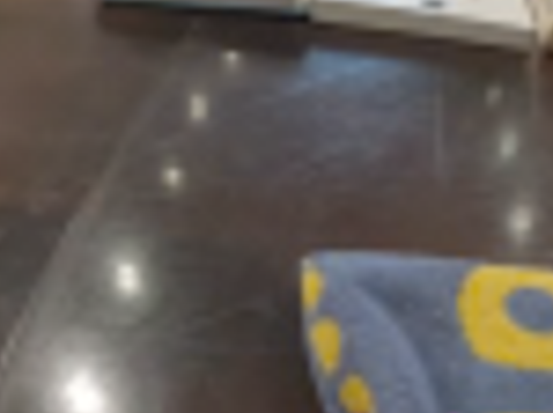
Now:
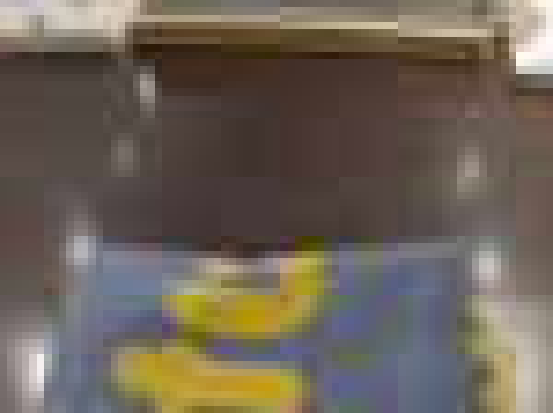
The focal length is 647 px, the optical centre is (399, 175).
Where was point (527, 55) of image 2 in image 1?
out of view
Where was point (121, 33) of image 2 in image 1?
[546, 32]
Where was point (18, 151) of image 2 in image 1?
[502, 143]
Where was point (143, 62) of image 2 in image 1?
out of view
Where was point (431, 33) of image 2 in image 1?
out of view
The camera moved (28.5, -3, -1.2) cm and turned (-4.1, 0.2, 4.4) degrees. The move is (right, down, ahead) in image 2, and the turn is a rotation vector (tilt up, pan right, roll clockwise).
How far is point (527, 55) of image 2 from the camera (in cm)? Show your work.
Match in image 1: out of view, so can't triangulate
Depth by eye ~ 44.3 cm
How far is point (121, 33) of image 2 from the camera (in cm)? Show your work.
Match in image 1: (546, 32)
Lens distortion: too large to triangulate
Depth by eye ~ 43.1 cm
